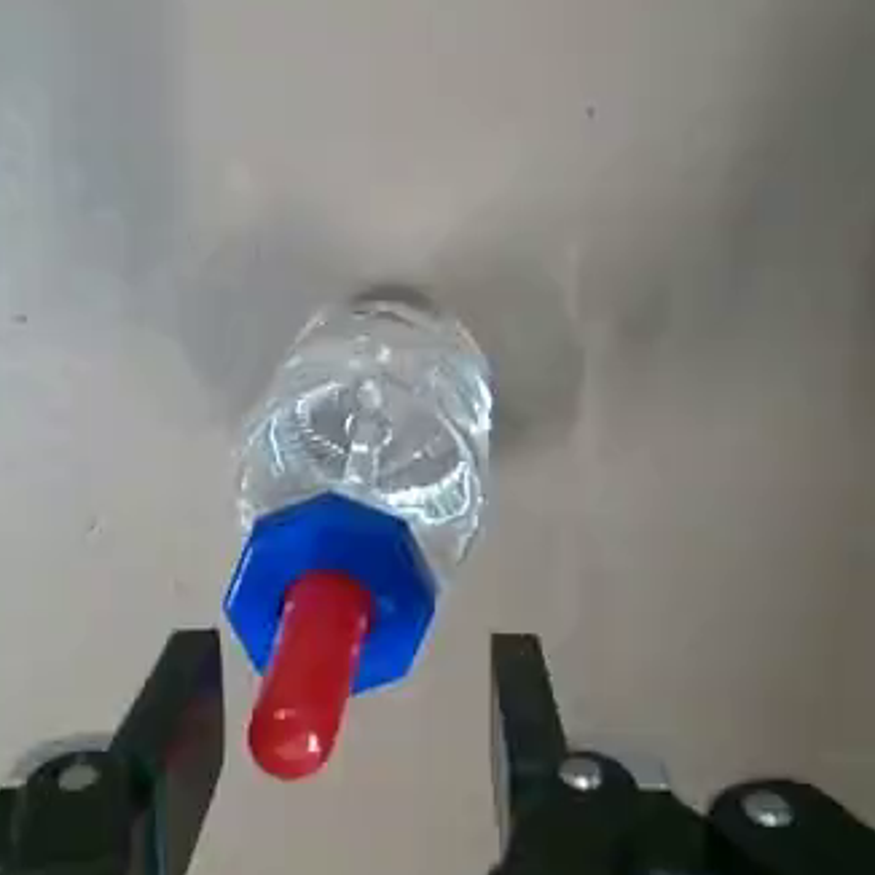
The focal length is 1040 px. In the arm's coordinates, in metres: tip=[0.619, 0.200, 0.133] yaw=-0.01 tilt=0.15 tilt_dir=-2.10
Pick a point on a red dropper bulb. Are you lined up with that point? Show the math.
Red dropper bulb: pixel (326, 607)
Spot straight below the gripper: (366, 650)
Error right in the picture ≈ -0.007 m
Error up in the picture ≈ 0.004 m
Picture right, in the arm's axes = (cos(yaw), sin(yaw)) = (cos(-0.01), sin(-0.01)) = (1.000, -0.010)
Picture up, in the arm's axes = (-sin(yaw), cos(yaw)) = (0.010, 1.000)
Move = error right × picture right + error up × picture up = -0.007 × (1.000, -0.010) + 0.004 × (0.010, 1.000) = (-0.007, 0.004) m
New position = tip + move = (0.619, 0.200) + (-0.007, 0.004) = (0.612, 0.204) m
Length of the move = √((-0.007)² + 0.004²) = 0.008 m
Lined up (within 0.02 m)? 0.008 < 0.02, so yes
